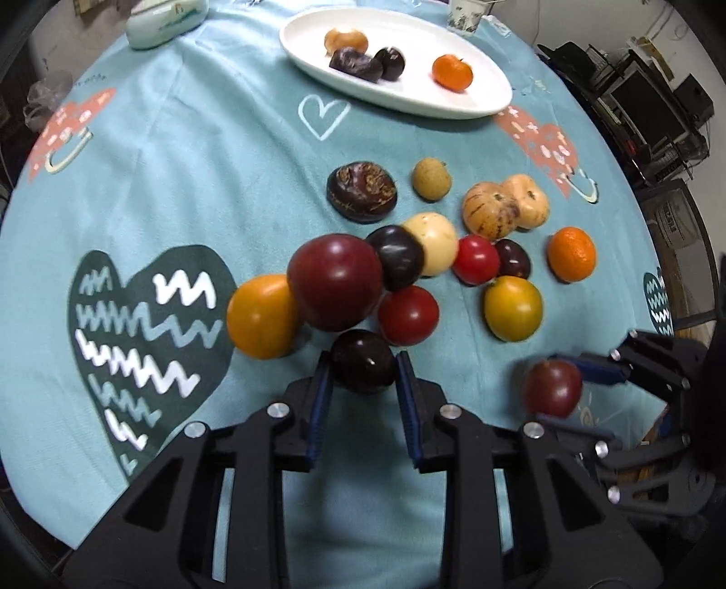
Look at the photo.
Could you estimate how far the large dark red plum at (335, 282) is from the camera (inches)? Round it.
4in
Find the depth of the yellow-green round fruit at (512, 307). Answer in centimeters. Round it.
14cm
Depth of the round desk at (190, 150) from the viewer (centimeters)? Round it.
16cm
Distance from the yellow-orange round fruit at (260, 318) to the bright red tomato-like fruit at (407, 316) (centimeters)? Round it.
7cm
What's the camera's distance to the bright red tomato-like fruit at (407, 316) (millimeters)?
133mm
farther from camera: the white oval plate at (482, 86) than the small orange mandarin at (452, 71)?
yes
